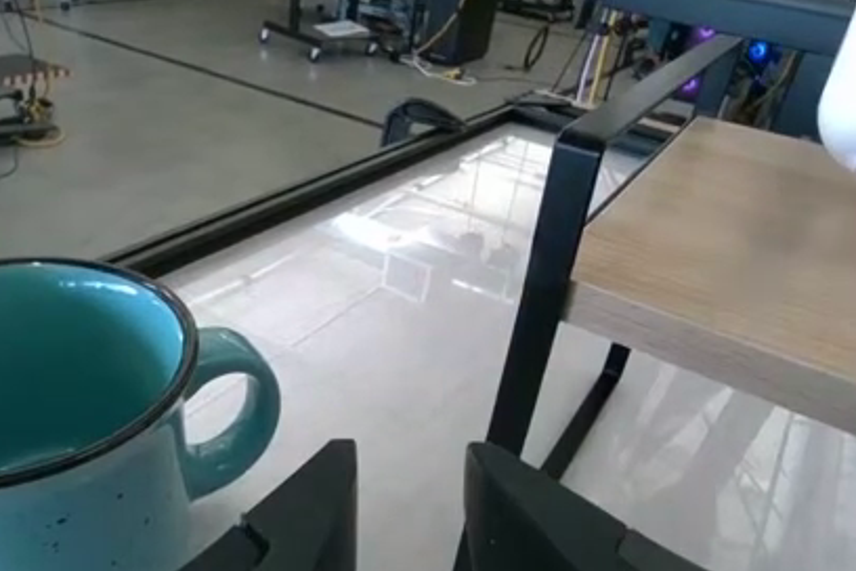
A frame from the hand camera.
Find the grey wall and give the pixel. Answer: Not in frame.
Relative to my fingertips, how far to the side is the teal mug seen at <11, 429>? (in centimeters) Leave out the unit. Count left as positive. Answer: 13.7
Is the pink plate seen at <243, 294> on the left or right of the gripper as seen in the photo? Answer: No pink plate in this image.
